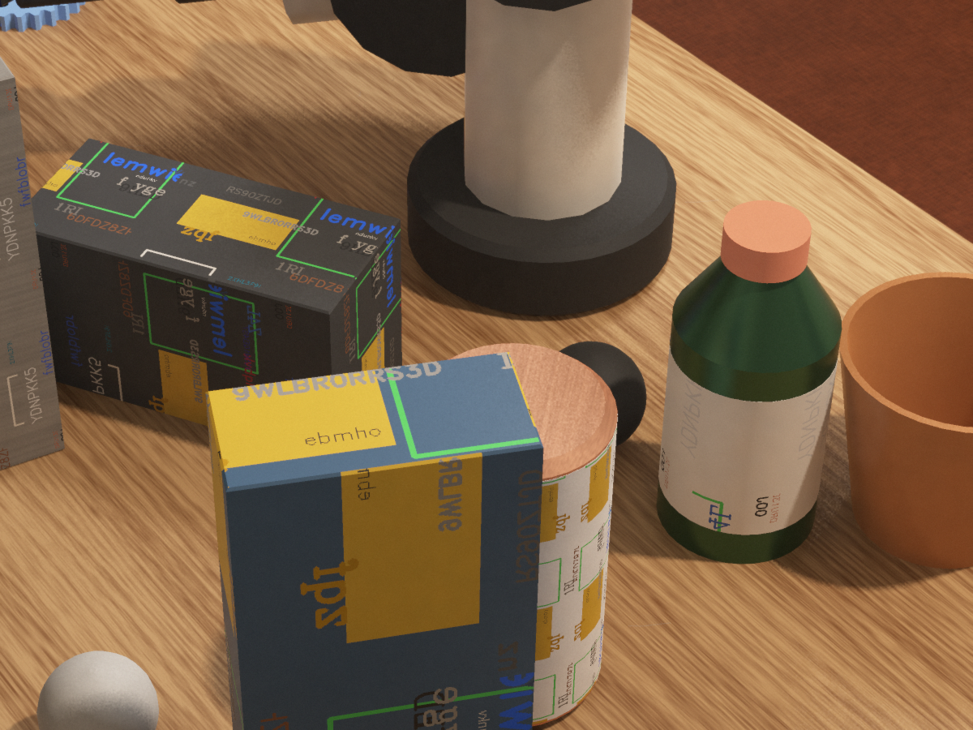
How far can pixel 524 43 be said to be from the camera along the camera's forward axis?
3.008ft

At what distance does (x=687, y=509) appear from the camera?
33.90 inches

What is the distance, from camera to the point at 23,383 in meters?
0.880

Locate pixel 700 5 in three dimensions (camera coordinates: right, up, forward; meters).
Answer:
(0.248, 0.415, 2.726)

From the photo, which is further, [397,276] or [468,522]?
[397,276]

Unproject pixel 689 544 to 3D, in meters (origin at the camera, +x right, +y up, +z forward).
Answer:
(0.075, -0.066, 0.870)

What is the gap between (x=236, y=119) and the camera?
1.084 metres

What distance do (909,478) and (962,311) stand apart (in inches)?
3.14

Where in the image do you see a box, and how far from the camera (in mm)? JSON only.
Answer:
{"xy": [207, 281], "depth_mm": 872}

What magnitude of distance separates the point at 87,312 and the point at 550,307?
0.190 meters

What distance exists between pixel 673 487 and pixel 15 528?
0.244m

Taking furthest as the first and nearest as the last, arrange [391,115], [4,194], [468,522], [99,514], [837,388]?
[391,115], [837,388], [99,514], [4,194], [468,522]

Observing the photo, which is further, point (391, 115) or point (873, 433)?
point (391, 115)

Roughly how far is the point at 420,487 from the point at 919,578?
0.274 m

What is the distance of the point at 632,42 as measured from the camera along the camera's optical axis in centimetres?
114.0

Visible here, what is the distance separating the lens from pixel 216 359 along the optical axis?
895mm

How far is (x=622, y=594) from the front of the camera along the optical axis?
85.4 centimetres

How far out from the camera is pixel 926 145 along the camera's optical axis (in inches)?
98.97
